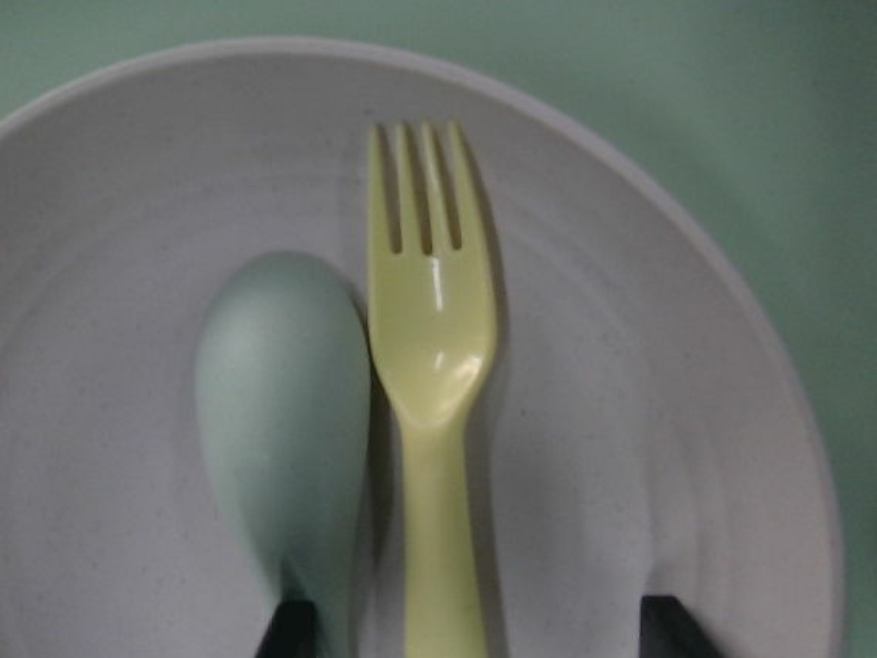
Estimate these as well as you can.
(1) Q: how far are the fingertips from the fork at <431, 294> (metres)? No need to be exact.
Solution: About 0.08 m.
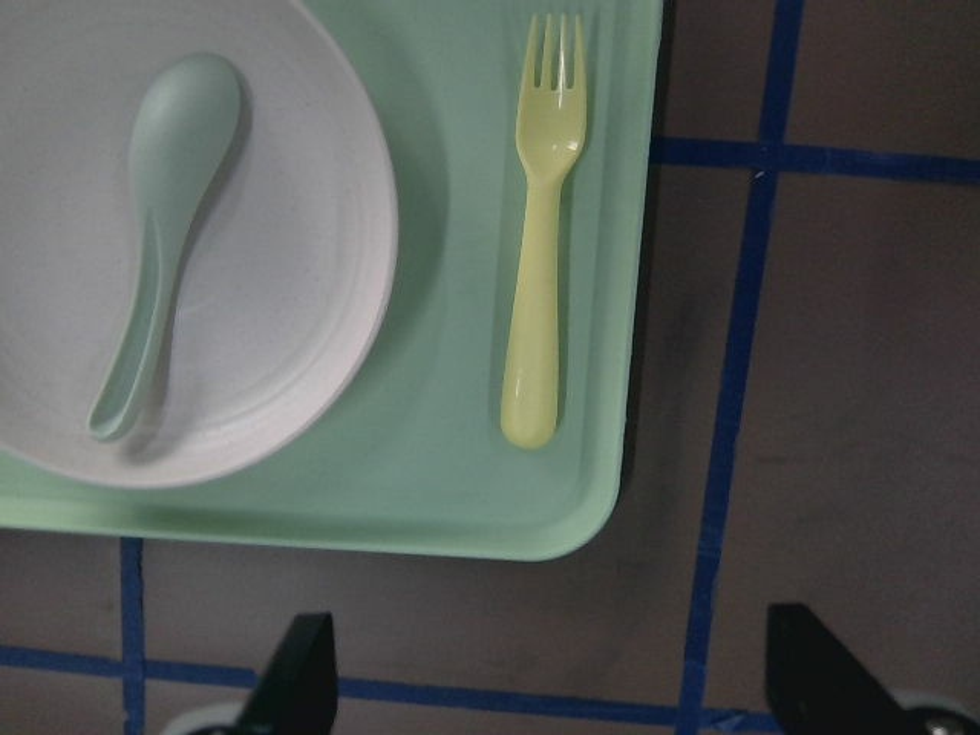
(2) Q: how far are the fingertips from the light-green tray at <406, 467> (metres)? No need to be exact.
Solution: About 0.14 m.
